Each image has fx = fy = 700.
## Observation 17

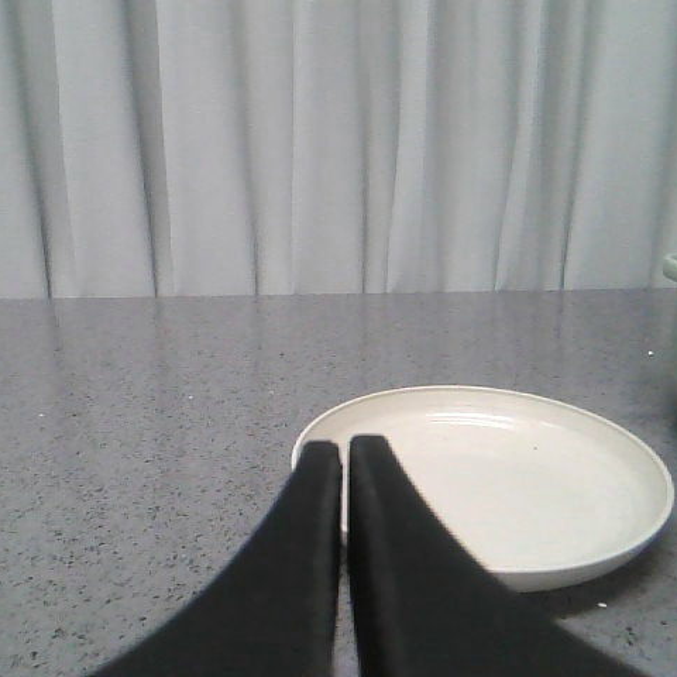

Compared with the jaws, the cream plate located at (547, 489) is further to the right in the image.
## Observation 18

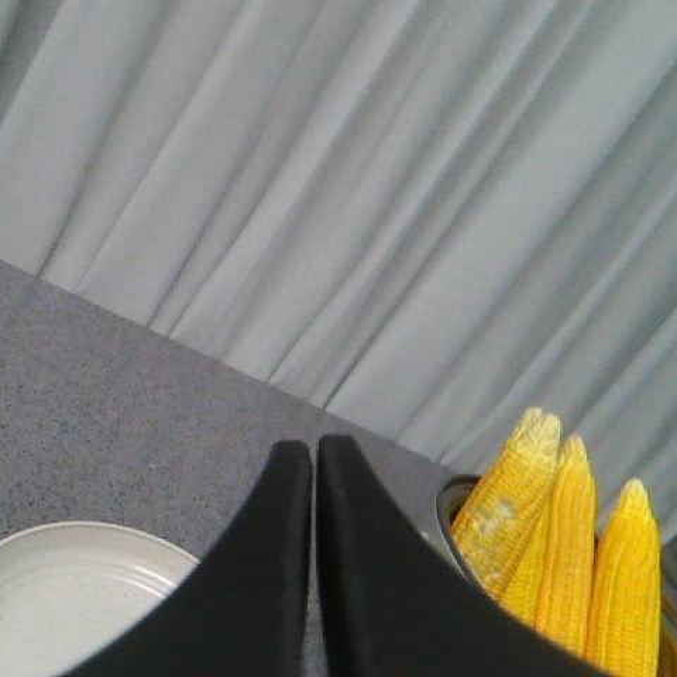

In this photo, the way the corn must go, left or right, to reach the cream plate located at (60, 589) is left.
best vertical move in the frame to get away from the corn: up
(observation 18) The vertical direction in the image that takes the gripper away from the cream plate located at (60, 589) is up.
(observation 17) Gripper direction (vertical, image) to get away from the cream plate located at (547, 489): up.
